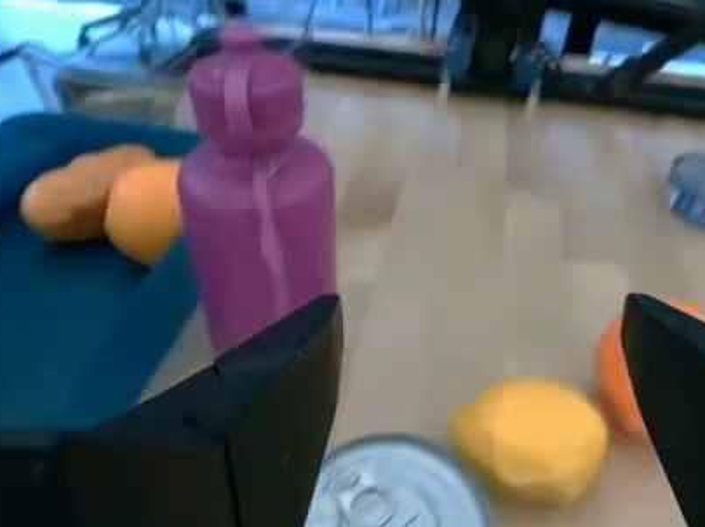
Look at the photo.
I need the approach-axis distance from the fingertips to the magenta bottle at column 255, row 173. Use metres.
around 0.137 m
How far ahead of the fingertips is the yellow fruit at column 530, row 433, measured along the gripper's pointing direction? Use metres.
around 0.117 m
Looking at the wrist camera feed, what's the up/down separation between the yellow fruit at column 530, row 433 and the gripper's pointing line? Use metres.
down 0.128 m
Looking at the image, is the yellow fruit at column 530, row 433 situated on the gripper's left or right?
right
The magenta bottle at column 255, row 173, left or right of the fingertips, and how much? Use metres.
left 0.083 m
